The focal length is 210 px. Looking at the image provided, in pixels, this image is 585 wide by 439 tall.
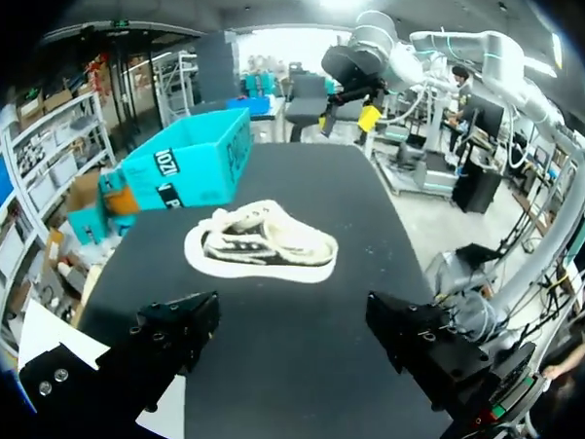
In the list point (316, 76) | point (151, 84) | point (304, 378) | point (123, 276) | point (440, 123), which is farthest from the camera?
point (151, 84)

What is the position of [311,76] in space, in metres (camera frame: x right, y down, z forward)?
(0.215, -1.587, 1.876)

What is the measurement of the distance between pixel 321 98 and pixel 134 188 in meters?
2.056

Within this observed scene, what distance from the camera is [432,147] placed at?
173.9 cm

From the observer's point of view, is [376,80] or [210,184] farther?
[210,184]

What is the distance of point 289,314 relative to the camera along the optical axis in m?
0.278

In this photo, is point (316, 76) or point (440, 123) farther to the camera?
point (316, 76)

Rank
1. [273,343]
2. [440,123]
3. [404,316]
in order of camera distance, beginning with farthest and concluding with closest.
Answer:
1. [440,123]
2. [273,343]
3. [404,316]

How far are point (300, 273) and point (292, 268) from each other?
0.016 metres

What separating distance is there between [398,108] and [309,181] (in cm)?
377.8

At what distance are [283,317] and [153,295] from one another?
0.236m

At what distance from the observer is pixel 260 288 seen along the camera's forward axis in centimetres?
31.2

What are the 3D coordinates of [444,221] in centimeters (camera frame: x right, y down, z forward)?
(139.0, 1.0, 151.4)

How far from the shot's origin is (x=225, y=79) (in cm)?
141.9

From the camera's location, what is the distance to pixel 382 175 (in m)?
2.019

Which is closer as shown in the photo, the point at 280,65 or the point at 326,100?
the point at 326,100

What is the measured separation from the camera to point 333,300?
295mm

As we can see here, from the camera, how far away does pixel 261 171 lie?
594 mm

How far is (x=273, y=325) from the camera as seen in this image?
0.870ft

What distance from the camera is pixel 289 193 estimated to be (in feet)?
1.672

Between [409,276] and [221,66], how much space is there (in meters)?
1.939

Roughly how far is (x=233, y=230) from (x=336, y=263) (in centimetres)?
18.3

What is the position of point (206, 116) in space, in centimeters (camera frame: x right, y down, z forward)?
(-33.0, -40.0, 67.5)
